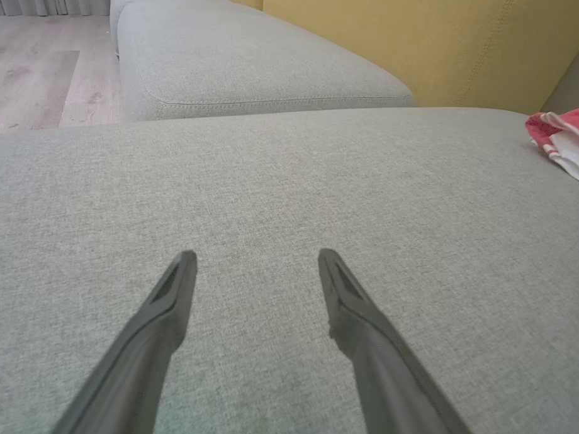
Query: Which is closer to where the photo was taken from, the spot at pixel column 257, row 431 or the spot at pixel column 393, row 173?
A. the spot at pixel column 393, row 173
B. the spot at pixel column 257, row 431
Result: B. the spot at pixel column 257, row 431
Query: Does the spot at pixel column 512, row 181 or the spot at pixel column 445, row 252 sit farther from the camera?
A. the spot at pixel column 512, row 181
B. the spot at pixel column 445, row 252
Result: A. the spot at pixel column 512, row 181
Query: What's the range from the camera to the spot at pixel column 492, row 164?
A. 30.3 centimetres
B. 48.5 centimetres
Result: A. 30.3 centimetres
Query: the spot at pixel column 543, row 22 vs the spot at pixel column 260, row 413, which is further away
A. the spot at pixel column 260, row 413
B. the spot at pixel column 543, row 22
Result: B. the spot at pixel column 543, row 22
Query: What is the Euclidean distance between the spot at pixel column 257, row 431 and the spot at pixel column 512, row 181?
A. 42.7 centimetres
B. 28.9 centimetres
C. 13.2 centimetres
D. 19.5 centimetres
Result: B. 28.9 centimetres
Query: Distance of the spot at pixel column 260, row 413 relative to the spot at pixel column 492, row 164?
A. 13.9 centimetres
B. 65.3 centimetres
C. 30.1 centimetres
D. 6.4 centimetres
Result: C. 30.1 centimetres
Query: Estimate the distance that separates the spot at pixel column 445, row 252 and the spot at pixel column 543, row 22.
A. 169.4 centimetres
B. 105.5 centimetres
C. 65.7 centimetres
D. 272.1 centimetres
Result: C. 65.7 centimetres
